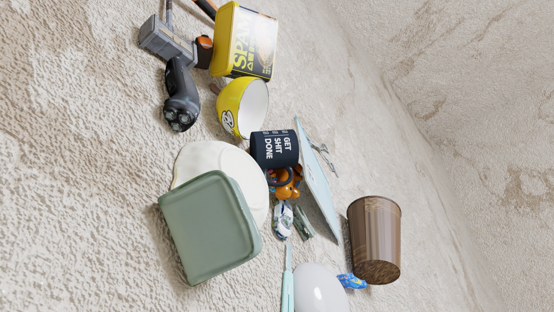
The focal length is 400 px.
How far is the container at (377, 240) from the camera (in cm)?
92.2
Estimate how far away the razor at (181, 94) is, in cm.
64.3
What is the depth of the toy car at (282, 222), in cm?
73.8
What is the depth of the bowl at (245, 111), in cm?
74.7
